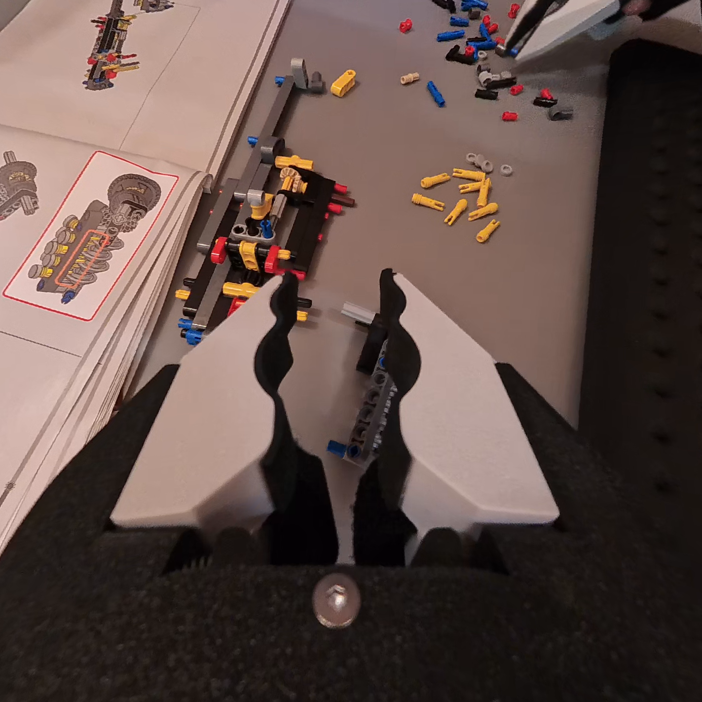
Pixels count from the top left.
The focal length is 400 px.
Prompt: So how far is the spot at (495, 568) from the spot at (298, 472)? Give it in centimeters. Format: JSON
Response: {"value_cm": 13.1}

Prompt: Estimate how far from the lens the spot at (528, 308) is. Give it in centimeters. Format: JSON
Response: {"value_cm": 22.7}

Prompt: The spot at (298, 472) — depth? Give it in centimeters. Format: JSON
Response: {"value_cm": 18.5}

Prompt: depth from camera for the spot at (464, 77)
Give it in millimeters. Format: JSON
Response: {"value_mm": 298}

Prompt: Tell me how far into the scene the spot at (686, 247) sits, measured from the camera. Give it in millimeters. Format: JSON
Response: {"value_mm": 225}

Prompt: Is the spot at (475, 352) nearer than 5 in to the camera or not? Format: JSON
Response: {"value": true}

